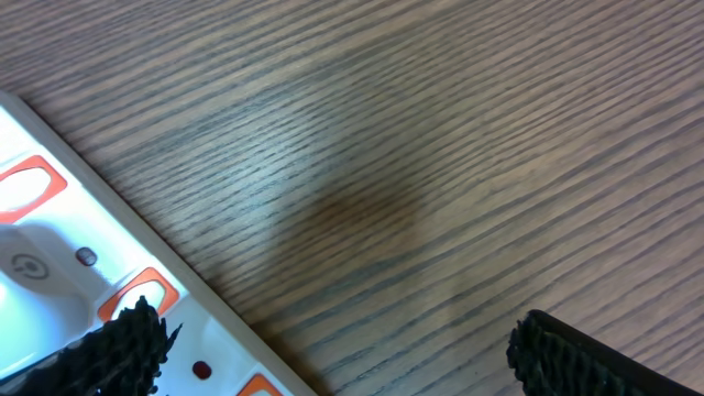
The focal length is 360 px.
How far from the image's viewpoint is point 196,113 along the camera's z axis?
0.14 meters

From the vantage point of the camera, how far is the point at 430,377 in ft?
0.50

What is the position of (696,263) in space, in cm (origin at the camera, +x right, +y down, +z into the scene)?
(16.2, 3.1, 16.4)

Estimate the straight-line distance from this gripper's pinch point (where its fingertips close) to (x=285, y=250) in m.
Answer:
0.06

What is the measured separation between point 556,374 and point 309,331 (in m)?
0.09

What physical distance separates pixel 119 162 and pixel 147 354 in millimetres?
87

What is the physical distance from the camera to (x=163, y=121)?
0.465ft

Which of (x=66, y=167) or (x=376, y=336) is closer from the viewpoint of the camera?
(x=66, y=167)

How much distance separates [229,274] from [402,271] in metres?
0.07

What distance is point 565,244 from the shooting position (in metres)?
0.16

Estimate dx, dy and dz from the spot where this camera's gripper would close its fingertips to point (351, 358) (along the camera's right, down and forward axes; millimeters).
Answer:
(1, 32, 53)

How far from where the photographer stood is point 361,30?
5.89 inches

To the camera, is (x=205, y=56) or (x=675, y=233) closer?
(x=205, y=56)

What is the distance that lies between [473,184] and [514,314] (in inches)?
2.36

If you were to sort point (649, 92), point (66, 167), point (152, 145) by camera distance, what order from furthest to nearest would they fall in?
point (649, 92)
point (152, 145)
point (66, 167)

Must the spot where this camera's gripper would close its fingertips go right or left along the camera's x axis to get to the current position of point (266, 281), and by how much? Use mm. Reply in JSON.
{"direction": "left", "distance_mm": 33}

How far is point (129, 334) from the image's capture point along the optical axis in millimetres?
77

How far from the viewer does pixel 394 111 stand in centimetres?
15.1

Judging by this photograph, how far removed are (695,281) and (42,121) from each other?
0.29 meters

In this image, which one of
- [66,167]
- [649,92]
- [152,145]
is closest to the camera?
[66,167]

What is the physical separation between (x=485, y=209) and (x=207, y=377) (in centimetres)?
12.5

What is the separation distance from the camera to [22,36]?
0.14 metres

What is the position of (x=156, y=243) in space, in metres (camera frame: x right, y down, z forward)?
(-0.071, 0.017, 0.132)

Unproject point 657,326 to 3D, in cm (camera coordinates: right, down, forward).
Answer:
(14.2, 6.0, 16.2)

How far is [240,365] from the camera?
0.12 meters

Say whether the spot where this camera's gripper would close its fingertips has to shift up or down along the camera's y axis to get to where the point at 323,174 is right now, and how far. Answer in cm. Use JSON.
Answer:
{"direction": "up", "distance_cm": 4.4}

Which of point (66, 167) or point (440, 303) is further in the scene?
point (440, 303)
